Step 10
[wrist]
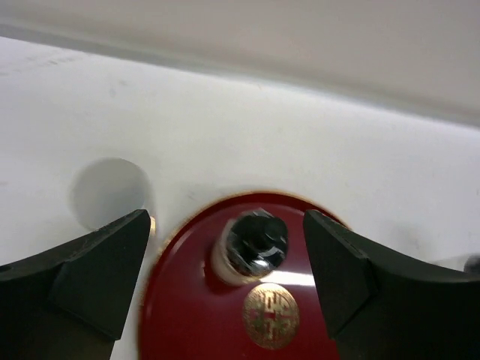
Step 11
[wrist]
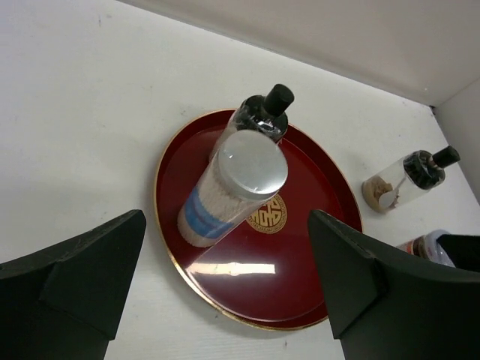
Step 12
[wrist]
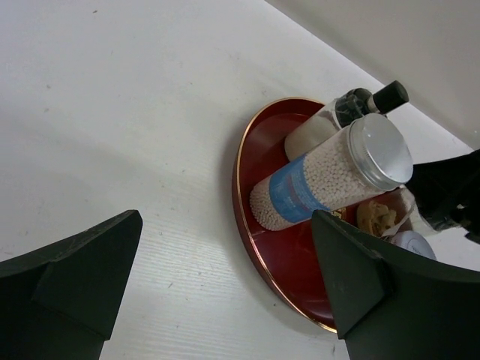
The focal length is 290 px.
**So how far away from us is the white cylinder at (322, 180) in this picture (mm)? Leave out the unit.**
233

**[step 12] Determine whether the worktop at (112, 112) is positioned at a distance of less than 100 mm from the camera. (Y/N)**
N

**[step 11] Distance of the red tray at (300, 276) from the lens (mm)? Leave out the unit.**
370

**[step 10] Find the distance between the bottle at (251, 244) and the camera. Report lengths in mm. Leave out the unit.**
254

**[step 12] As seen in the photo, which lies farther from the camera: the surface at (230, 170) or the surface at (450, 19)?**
surface at (450, 19)

